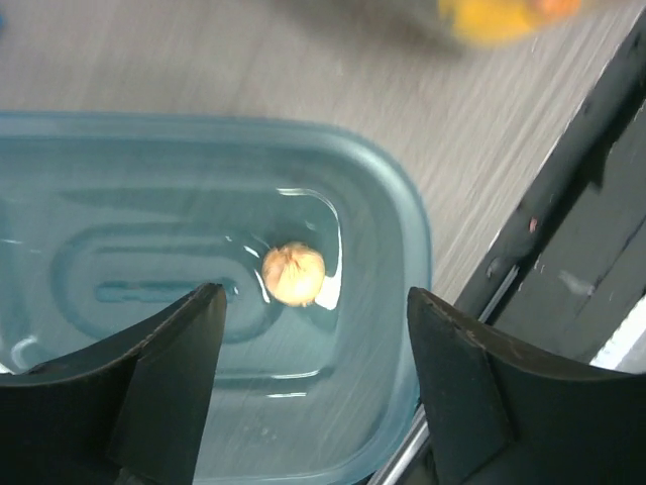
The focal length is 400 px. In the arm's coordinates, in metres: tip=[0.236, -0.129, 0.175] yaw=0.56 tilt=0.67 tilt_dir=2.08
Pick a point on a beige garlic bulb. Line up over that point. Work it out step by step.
Beige garlic bulb: at (293, 267)
Where the gripper would land: (309, 224)
Offset right in the image ≈ -0.012 m
Offset up in the image ≈ -0.023 m
Image right, in the arm's axes = (cos(yaw), sin(yaw)) = (cos(0.56), sin(0.56)) = (0.847, 0.531)
Image up, in the arm's axes = (-sin(yaw), cos(yaw)) = (-0.531, 0.847)
Move = offset right × image right + offset up × image up = -0.012 × (0.847, 0.531) + (-0.023) × (-0.531, 0.847) = (0.002, -0.026) m
New position = tip + move = (0.236, -0.129) + (0.002, -0.026) = (0.238, -0.155) m
Distance to move = √(0.002² + (-0.026)²) = 0.026 m
Lined up to begin with (within 0.02 m)? 0.026 ≥ 0.02, so no
